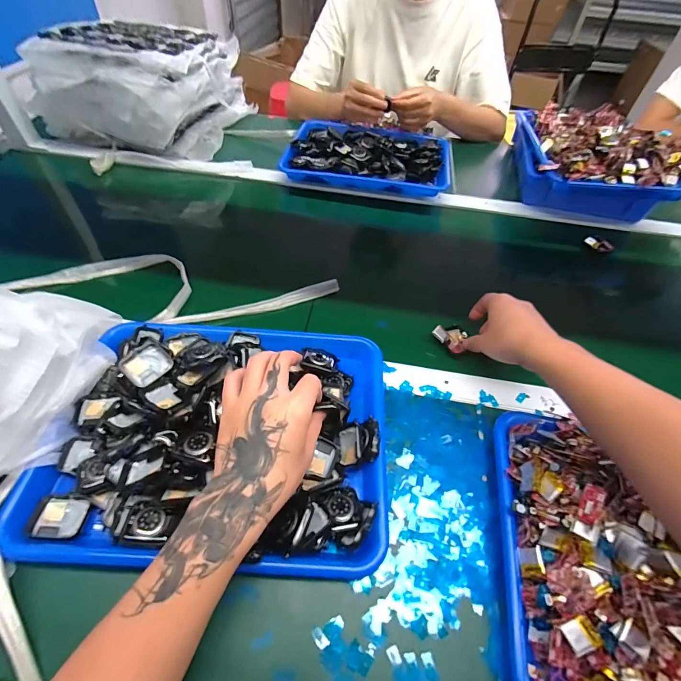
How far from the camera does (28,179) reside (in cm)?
74.8

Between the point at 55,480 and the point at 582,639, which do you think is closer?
the point at 582,639

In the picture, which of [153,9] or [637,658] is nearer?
[637,658]

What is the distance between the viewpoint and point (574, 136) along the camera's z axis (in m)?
0.626

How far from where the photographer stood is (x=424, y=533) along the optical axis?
34.1 centimetres

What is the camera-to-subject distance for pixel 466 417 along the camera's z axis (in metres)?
0.414

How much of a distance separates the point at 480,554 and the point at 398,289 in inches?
39.19

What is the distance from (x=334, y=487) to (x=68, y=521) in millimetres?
239

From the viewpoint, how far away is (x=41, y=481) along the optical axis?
0.332 m

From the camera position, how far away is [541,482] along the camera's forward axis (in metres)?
0.322

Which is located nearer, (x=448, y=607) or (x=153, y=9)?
(x=448, y=607)

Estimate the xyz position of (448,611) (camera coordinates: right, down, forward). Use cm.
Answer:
(9.2, 23.0, 30.6)

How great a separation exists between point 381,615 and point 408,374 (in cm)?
24.3

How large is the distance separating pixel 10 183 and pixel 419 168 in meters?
0.814

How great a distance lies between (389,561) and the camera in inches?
12.84

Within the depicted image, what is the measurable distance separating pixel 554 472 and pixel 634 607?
99 millimetres

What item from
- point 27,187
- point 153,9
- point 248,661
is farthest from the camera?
point 153,9

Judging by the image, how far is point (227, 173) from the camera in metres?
0.719

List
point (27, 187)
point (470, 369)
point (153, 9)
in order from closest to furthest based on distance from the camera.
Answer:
point (470, 369) < point (27, 187) < point (153, 9)

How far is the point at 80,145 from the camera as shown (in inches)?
29.01

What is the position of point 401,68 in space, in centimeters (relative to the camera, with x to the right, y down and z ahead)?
(14.4, -64.4, 85.4)

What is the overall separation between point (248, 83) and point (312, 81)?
5.196 feet

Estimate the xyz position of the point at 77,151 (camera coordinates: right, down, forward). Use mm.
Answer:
(-539, -387, 739)
